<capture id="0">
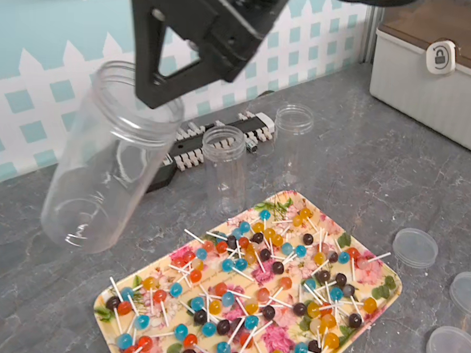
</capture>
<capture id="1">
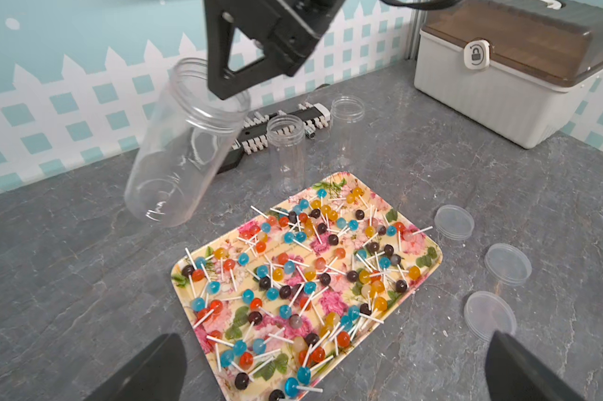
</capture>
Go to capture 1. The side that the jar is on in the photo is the left.
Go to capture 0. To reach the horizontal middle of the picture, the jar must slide right.
